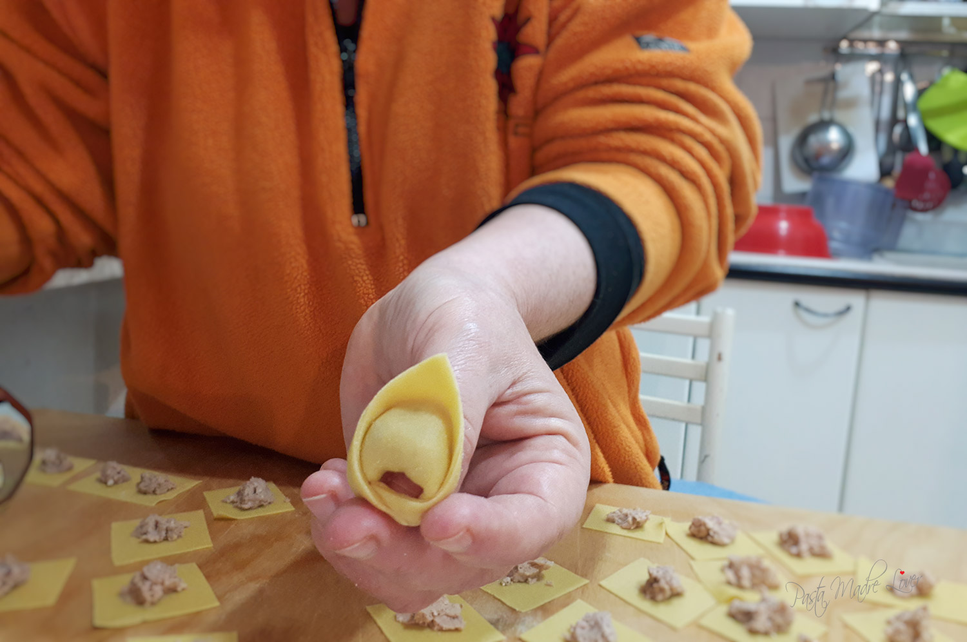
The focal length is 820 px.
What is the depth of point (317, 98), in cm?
63.1
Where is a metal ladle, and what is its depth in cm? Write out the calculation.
Location: (824, 138)
Edges: (817, 171), (835, 71)
Apparent span = sqrt((835 - 817)^2 + (171 - 71)^2) = 102 px
Real span: about 20.1 cm
Depth = focal length * real span / apparent span = 820 * 20.1 / 102 = 161.6 cm
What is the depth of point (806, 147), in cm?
164.6
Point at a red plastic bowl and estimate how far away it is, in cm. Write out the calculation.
Location: (785, 232)
Edges: (746, 232), (825, 234)
Apparent span = sqrt((825 - 746)^2 + (234 - 232)^2) = 79 px
Real span: about 14.5 cm
Depth = focal length * real span / apparent span = 820 * 14.5 / 79 = 150.5 cm
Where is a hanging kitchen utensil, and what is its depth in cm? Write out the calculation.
Location: (918, 160)
Edges: (906, 69), (926, 211)
Apparent span = sqrt((926 - 906)^2 + (211 - 69)^2) = 143 px
Real span: about 27.6 cm
Depth = focal length * real span / apparent span = 820 * 27.6 / 143 = 158.3 cm
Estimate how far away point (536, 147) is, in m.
0.658
